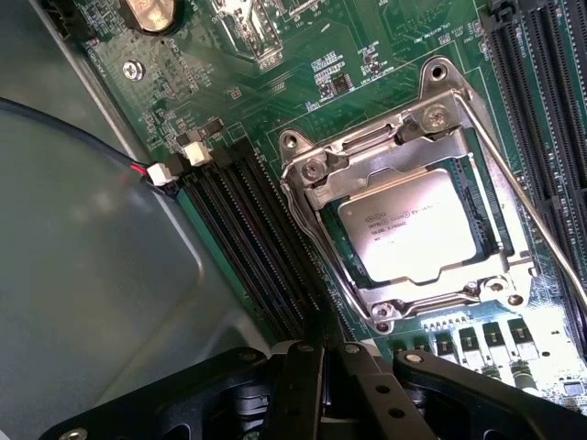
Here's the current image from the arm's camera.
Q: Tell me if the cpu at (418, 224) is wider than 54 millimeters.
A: no
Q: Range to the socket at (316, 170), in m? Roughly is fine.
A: 0.14 meters
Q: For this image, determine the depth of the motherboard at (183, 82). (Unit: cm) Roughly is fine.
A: 14 centimeters
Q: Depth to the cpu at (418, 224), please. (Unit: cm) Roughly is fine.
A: 13 centimeters
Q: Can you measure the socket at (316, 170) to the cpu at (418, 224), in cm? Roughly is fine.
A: 4 centimeters
